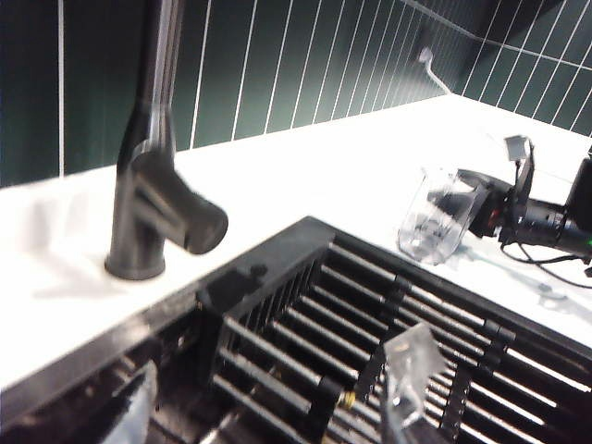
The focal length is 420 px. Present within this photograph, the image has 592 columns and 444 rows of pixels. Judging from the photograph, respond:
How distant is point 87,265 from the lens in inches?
13.51

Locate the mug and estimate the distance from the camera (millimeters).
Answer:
(433, 216), 502 millimeters

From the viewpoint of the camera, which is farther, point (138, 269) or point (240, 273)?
point (240, 273)

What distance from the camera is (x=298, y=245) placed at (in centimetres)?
45.5

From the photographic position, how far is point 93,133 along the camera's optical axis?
0.36 m

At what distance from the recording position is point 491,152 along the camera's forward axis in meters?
1.21

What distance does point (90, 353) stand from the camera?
26.6cm

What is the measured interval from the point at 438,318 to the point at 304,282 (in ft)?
0.49

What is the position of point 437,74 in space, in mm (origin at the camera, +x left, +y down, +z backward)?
(-450, -500, -1418)

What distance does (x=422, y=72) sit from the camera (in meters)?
1.25

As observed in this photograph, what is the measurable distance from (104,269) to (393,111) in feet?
3.10

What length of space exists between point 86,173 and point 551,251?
546 mm

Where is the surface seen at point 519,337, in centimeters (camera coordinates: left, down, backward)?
(-21.9, 11.6, -43.0)

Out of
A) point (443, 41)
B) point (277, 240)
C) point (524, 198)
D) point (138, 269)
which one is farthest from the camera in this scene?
point (443, 41)

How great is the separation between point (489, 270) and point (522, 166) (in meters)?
0.13

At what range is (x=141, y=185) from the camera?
0.969 ft

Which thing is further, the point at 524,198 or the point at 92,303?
the point at 524,198

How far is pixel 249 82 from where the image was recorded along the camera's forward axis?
521mm
